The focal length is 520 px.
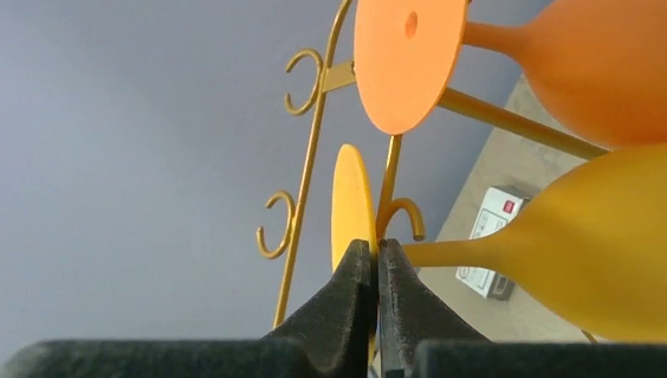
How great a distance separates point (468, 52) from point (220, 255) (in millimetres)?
374

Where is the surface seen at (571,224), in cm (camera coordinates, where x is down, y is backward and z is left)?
(1.0, -14.4, -7.0)

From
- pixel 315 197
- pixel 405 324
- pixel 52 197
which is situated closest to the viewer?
pixel 405 324

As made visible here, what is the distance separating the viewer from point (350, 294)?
0.325 feet

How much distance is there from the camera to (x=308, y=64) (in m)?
0.543

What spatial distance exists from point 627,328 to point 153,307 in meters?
0.563

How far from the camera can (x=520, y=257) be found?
0.150 meters

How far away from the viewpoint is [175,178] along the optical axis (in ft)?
1.814

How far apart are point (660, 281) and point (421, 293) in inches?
3.10

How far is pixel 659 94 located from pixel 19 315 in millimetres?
620

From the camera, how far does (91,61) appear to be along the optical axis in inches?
18.93

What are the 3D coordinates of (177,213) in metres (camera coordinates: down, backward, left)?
(0.027, -0.571, 0.166)

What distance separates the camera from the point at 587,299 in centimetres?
14.1

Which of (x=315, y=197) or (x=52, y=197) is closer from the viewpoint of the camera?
(x=52, y=197)

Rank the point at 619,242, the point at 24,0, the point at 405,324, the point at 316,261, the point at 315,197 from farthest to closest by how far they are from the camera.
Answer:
the point at 316,261
the point at 315,197
the point at 24,0
the point at 619,242
the point at 405,324

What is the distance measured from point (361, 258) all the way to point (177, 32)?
0.430 meters

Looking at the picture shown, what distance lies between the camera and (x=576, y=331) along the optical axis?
46.2 cm

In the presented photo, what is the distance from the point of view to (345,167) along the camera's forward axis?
17.0 cm

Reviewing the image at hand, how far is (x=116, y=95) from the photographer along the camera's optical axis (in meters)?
0.500

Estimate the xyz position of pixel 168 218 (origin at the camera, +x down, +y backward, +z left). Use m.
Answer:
(0.032, -0.570, 0.176)

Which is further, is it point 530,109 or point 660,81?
point 530,109

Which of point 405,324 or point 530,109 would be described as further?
point 530,109

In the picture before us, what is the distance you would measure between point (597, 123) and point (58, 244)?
536 mm
